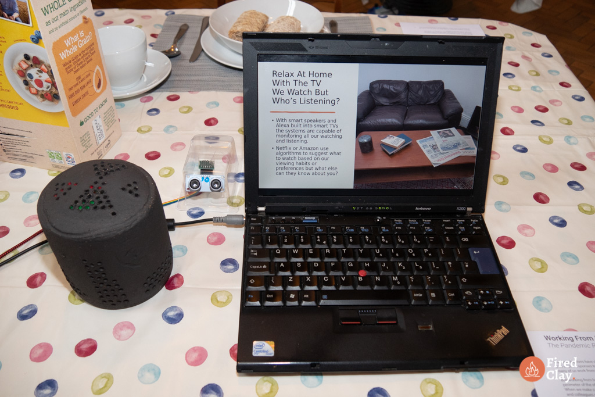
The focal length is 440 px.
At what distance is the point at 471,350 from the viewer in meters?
0.53

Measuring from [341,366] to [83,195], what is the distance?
0.36 meters

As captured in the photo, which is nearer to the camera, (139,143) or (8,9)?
(8,9)

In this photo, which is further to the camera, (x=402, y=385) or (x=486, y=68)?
(x=486, y=68)

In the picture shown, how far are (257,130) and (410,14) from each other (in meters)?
1.93

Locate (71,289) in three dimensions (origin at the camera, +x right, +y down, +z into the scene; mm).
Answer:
(-309, 125, 603)

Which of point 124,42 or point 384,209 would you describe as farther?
point 124,42

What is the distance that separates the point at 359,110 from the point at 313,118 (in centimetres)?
7

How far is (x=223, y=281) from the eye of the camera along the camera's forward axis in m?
0.62

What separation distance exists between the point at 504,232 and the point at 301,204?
33cm

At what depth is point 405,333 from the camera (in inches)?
21.3

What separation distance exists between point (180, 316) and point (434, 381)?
0.33 m

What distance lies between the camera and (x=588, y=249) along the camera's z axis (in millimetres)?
677

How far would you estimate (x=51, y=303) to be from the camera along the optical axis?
23.1 inches

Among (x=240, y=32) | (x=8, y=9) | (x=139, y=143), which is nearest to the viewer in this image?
(x=8, y=9)

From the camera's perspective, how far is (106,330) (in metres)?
0.56

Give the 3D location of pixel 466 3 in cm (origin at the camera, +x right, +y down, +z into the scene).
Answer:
(96, -111, 251)

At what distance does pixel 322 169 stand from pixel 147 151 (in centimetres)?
36

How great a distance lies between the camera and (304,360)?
515 millimetres

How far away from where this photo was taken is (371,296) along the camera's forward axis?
574 millimetres

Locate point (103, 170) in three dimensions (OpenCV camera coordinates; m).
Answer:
(-0.24, -0.03, 0.53)

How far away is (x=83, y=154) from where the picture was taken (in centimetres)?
75

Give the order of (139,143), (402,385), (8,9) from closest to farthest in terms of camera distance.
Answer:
1. (402,385)
2. (8,9)
3. (139,143)
